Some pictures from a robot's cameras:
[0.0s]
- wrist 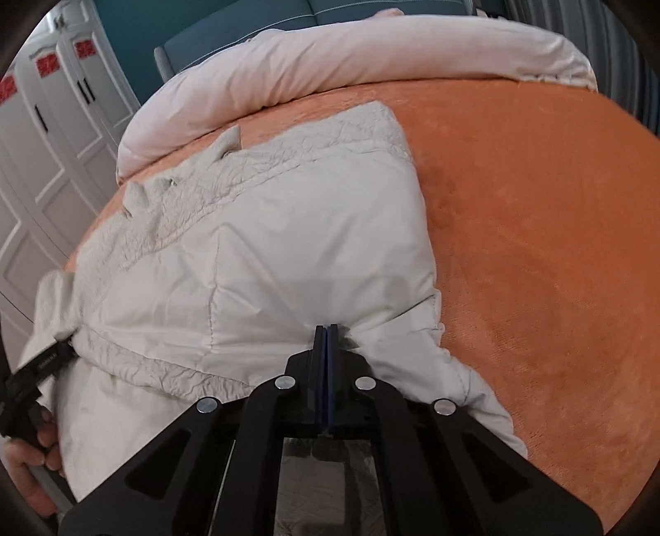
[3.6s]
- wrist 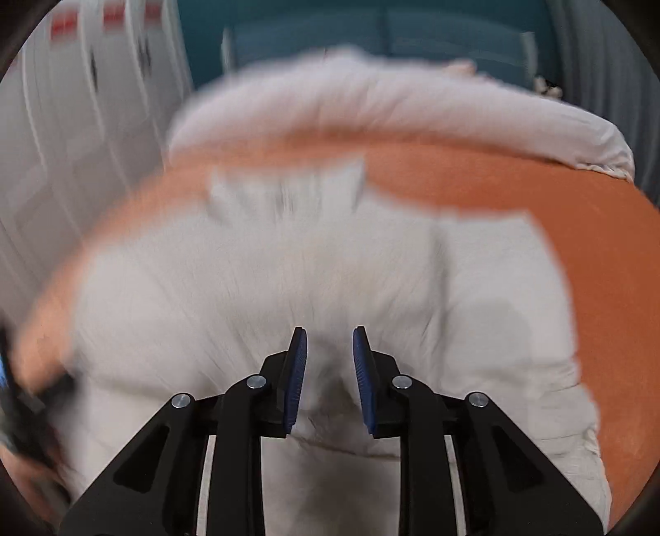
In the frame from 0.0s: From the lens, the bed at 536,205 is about 13.0 centimetres away.
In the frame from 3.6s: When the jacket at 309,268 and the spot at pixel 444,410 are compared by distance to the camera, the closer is the spot at pixel 444,410.
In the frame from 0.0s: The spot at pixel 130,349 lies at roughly 13.0 centimetres from the camera.
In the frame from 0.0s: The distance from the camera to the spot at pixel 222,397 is 10.2 centimetres.
